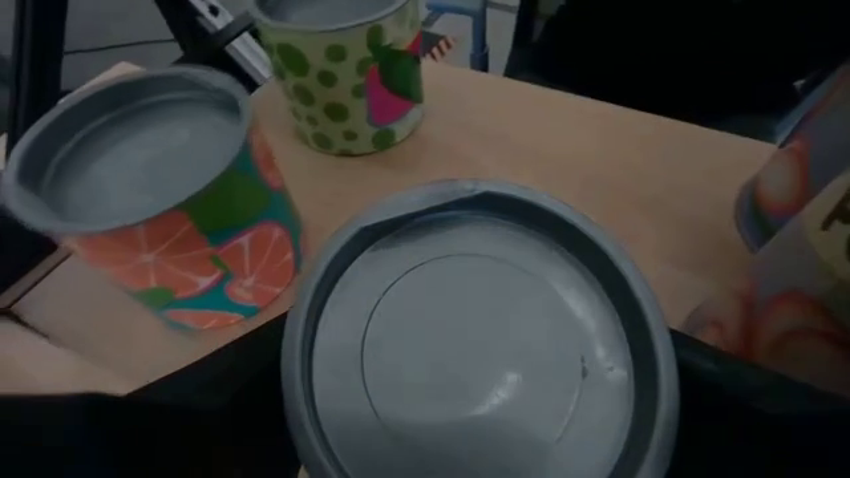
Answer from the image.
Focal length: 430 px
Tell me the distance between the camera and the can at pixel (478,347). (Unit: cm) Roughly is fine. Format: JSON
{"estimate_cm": 8}
